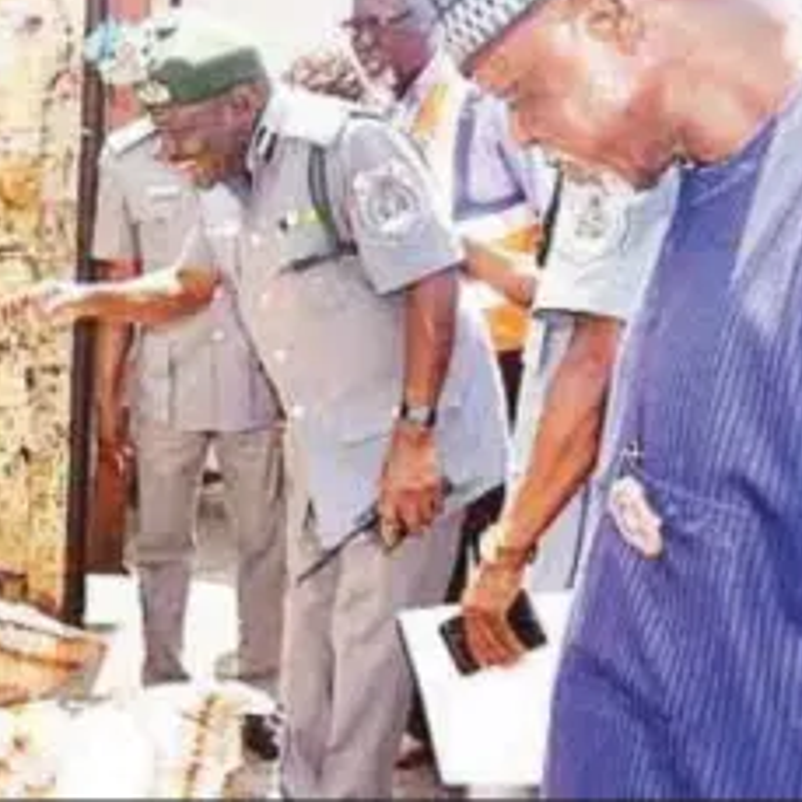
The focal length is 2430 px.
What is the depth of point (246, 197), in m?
4.93
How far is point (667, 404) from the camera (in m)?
3.56
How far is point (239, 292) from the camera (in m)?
4.92
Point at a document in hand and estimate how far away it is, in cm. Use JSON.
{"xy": [485, 698], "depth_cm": 423.3}
